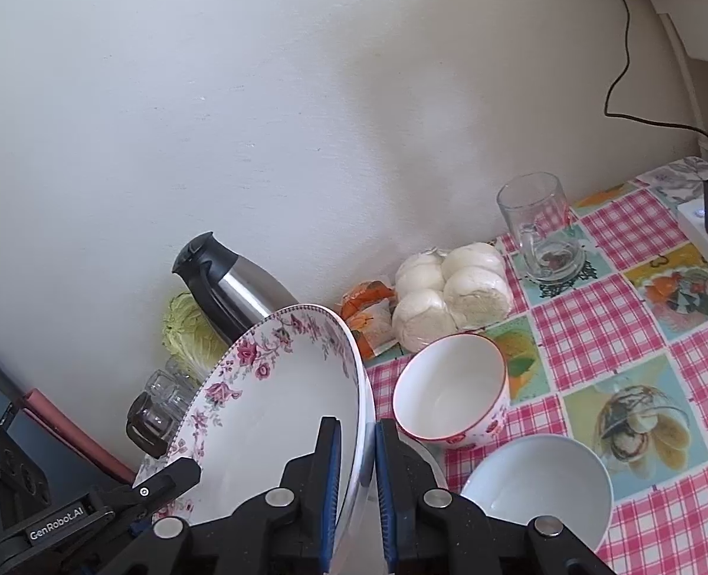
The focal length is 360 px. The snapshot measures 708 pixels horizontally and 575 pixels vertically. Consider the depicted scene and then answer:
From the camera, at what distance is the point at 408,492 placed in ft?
0.250

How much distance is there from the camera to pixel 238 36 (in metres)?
0.433

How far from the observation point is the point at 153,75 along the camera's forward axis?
0.464 m

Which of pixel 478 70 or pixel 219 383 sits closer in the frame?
pixel 219 383

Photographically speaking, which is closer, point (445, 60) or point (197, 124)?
point (445, 60)

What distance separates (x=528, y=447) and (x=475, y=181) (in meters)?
0.428

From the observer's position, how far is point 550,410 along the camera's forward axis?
11.33 inches

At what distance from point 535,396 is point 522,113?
41.0cm

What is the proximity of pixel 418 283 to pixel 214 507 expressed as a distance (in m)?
0.340

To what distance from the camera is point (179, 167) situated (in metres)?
0.563

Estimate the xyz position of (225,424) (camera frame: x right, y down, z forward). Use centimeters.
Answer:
(-8.6, 9.0, 21.9)

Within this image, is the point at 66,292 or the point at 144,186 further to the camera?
the point at 66,292

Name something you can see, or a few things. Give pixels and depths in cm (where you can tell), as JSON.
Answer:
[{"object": "plate", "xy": [275, 417], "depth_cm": 20.1}, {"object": "plain white bowl", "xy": [539, 482], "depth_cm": 21.8}, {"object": "glass mug", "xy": [539, 227]}, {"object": "flower-patterned bowl", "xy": [452, 389], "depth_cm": 36.1}]

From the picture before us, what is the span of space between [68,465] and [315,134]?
162.1 cm

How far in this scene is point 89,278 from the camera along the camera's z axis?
722 millimetres

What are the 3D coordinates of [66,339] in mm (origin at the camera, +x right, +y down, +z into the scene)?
(-905, 132, 869)

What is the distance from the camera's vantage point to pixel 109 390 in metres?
0.996

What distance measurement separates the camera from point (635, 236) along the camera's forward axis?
359 millimetres
